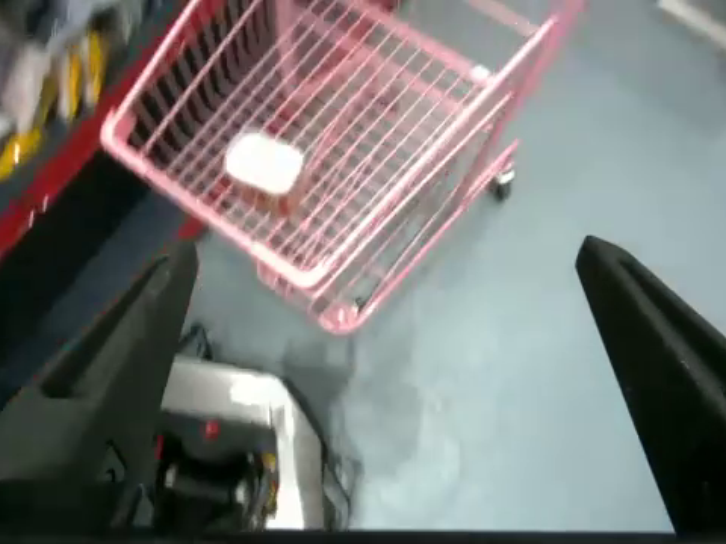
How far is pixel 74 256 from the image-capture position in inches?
45.22

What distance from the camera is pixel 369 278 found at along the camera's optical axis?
1.225 metres

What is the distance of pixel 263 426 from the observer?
0.980 meters

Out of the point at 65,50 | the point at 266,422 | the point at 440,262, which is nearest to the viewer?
the point at 65,50

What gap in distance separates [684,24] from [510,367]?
1019 millimetres

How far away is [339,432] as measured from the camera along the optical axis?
1.178 m

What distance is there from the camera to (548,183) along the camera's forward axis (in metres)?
1.277

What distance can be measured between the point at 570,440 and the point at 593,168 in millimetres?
670

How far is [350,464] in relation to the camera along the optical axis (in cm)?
116.5

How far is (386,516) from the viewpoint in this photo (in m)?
1.145

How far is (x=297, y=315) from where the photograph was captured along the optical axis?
123.1 centimetres

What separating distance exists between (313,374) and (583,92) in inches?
39.51

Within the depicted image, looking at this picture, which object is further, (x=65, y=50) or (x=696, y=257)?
(x=696, y=257)

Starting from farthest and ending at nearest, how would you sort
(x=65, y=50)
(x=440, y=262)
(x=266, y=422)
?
(x=440, y=262)
(x=266, y=422)
(x=65, y=50)

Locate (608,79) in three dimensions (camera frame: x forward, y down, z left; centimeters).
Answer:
(132.4, -50.3, -63.8)

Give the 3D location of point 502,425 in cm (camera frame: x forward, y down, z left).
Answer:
(117.9, 36.2, -32.4)

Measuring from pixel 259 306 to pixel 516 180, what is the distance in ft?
2.374

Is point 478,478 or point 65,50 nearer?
point 65,50

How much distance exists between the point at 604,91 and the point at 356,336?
90.6 cm

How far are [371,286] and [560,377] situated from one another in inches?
19.54

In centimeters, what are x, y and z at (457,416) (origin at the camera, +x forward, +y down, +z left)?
(118.3, 34.3, -21.9)

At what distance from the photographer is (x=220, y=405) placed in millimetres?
983

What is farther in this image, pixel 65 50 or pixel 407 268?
pixel 407 268
